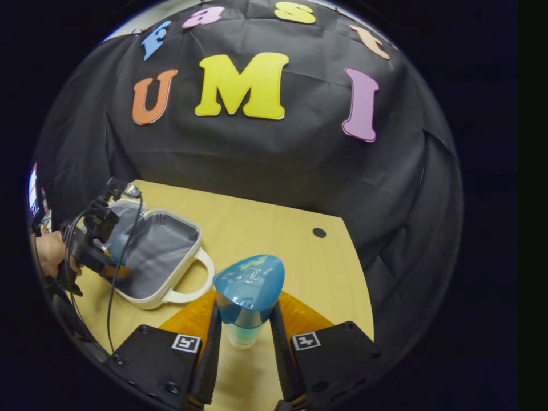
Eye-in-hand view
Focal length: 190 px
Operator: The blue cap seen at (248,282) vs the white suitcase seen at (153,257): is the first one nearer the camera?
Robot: yes
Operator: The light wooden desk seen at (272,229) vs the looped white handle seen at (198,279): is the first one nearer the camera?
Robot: no
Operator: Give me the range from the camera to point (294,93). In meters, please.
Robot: approximately 0.552 m
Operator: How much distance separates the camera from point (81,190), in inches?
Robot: approximately 23.9 in
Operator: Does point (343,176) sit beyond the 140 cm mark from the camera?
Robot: no
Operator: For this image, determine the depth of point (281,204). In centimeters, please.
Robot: approximately 80.6 cm
